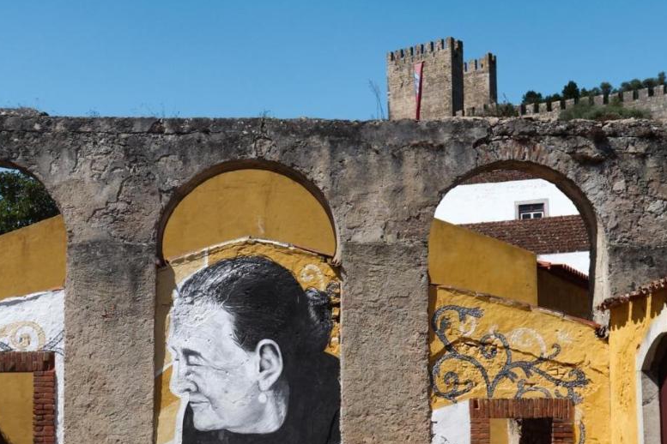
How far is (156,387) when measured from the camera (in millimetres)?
11243

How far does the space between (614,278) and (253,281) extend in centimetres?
375

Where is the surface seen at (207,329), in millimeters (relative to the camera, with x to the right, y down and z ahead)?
(-1291, 1102, 11414)

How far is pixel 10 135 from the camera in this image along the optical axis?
37.8 ft

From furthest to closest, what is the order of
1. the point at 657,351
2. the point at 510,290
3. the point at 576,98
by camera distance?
the point at 576,98
the point at 510,290
the point at 657,351

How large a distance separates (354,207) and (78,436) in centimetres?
361

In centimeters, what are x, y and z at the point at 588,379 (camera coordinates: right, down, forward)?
(266, 164, 1156)

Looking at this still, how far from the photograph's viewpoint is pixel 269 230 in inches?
604

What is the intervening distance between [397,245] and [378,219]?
325 millimetres

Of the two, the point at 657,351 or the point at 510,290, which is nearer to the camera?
the point at 657,351

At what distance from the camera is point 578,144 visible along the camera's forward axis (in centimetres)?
1179

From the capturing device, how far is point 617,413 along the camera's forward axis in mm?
11201

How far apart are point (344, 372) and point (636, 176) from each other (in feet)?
12.2

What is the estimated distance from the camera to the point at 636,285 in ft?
38.1

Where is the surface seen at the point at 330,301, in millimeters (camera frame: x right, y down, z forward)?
(-35, 819, 11506)

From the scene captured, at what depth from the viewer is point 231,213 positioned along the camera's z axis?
50.6 feet

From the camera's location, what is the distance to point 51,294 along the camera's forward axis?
37.2 ft

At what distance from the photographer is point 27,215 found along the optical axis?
3348 cm

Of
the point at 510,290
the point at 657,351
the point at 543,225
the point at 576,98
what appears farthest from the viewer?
the point at 576,98

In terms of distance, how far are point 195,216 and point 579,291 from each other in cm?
662

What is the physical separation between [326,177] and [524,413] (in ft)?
10.4

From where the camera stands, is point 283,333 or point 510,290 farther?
point 510,290

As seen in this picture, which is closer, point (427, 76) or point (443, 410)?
point (443, 410)
